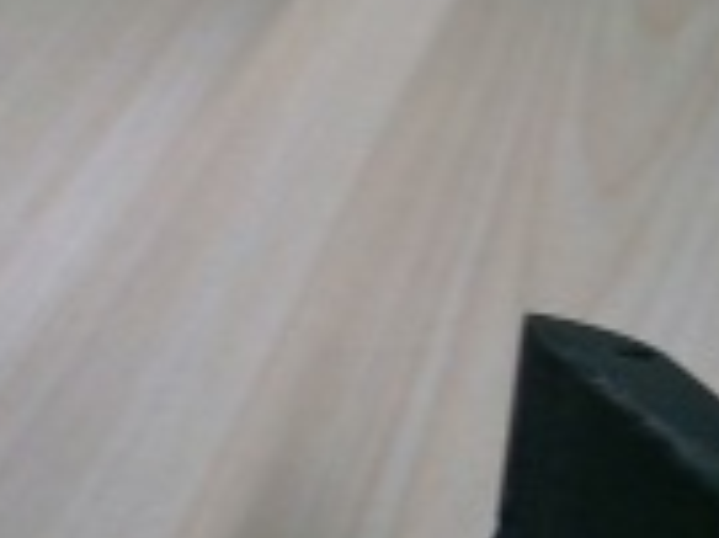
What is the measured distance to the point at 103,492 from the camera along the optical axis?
15.6cm

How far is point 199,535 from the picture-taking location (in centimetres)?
15.6

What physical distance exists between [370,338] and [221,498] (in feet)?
0.118

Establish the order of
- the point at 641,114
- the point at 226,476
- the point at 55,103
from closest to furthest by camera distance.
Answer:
the point at 226,476, the point at 55,103, the point at 641,114

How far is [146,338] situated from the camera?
17.2 centimetres

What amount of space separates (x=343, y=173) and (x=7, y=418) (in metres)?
0.071

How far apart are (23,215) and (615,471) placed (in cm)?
12.7

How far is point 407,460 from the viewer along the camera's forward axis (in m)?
0.169

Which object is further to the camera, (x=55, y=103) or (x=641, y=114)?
(x=641, y=114)

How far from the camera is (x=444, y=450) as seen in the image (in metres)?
0.171

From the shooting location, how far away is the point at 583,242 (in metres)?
0.199

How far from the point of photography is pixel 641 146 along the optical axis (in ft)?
0.700

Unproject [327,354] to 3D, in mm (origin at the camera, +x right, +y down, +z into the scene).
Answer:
(-5, 13, 177)

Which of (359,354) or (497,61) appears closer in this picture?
(359,354)

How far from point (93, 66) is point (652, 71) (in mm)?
101

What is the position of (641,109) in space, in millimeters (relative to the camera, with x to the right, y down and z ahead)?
(48, -28, 219)

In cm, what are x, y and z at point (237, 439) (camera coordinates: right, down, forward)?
(-1.8, 2.5, 16.5)

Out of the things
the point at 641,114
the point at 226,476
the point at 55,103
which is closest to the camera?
the point at 226,476

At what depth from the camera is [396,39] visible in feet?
0.718

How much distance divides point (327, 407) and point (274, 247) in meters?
0.030

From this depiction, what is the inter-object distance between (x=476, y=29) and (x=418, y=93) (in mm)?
21

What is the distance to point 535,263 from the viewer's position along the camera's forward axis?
19.4cm
